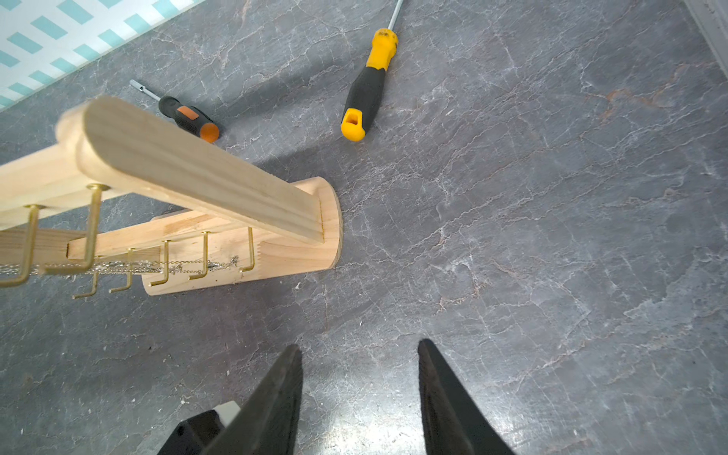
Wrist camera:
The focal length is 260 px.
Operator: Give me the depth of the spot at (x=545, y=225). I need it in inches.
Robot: 8.4 in
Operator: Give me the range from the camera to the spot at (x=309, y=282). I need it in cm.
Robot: 26.3 cm
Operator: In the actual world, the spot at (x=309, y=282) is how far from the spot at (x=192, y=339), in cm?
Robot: 15.4 cm
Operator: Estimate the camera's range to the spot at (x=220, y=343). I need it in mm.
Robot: 278 mm
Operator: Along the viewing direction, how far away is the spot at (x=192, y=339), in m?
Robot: 0.288 m
